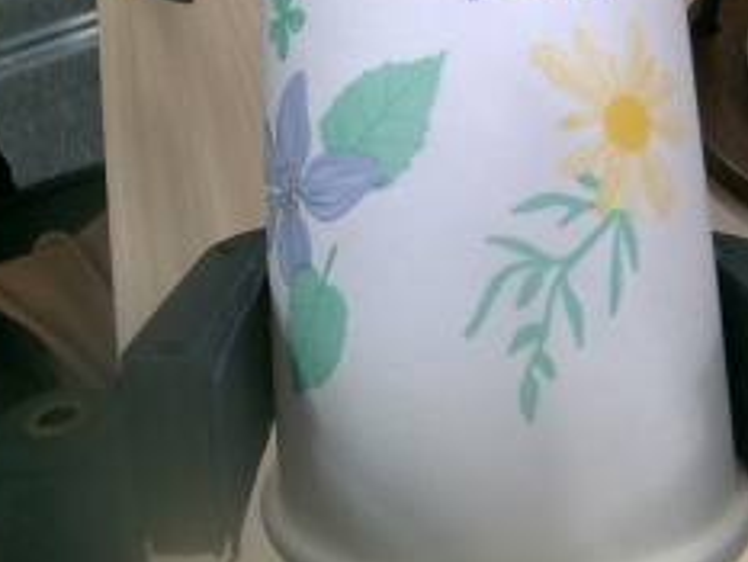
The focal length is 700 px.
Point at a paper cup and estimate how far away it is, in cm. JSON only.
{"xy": [508, 483], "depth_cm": 5.8}
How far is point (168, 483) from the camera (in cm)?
6.1
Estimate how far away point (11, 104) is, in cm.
118.4
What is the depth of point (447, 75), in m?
0.060
